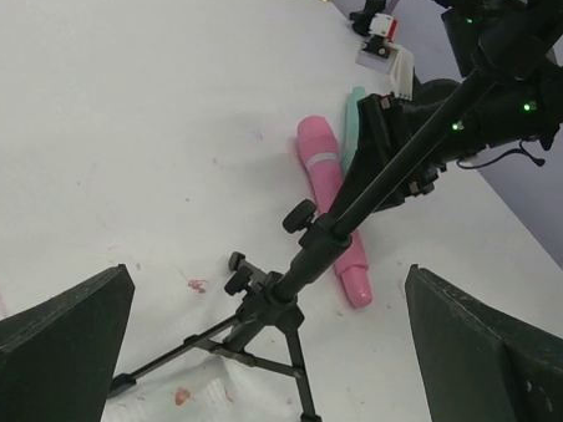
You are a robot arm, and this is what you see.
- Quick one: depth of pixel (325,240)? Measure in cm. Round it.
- Around 26 cm
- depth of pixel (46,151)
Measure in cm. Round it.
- Around 41 cm
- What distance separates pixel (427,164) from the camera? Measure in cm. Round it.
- Around 44 cm
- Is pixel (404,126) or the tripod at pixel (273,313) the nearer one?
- The tripod at pixel (273,313)
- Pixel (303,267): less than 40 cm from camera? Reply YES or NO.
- YES
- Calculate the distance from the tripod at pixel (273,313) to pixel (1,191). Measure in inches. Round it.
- Around 9 in
